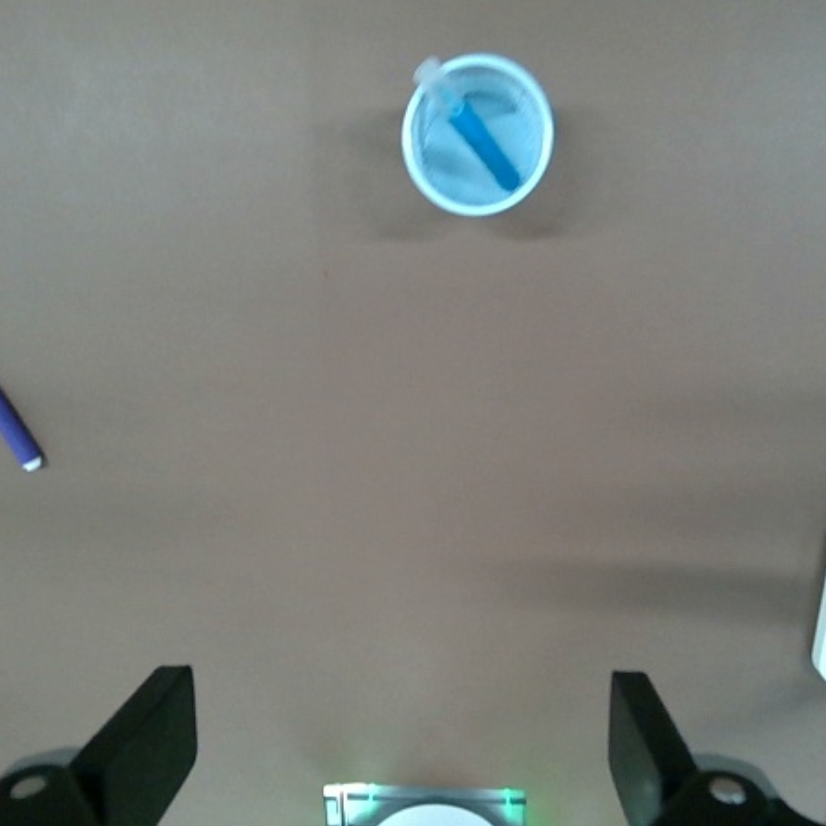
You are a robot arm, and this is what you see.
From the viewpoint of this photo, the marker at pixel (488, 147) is eighteen inches away.
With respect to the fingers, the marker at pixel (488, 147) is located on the right.
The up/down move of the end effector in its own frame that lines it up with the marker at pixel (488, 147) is eight inches up.
